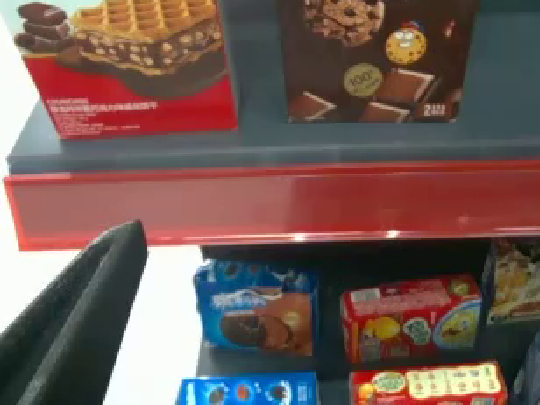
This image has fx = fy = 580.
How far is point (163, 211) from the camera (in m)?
0.312
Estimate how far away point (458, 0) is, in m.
0.257
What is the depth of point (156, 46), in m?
0.268
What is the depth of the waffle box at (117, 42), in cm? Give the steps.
Physical size ≈ 9.7 cm
Endpoints: (16, 48), (222, 37)
Size in the image = √((222 − 16)² + (48 − 37)²) = 206 px
Depth = focal length × physical size ÷ size in the image = 580 × 9.7 ÷ 206 = 27.3 cm
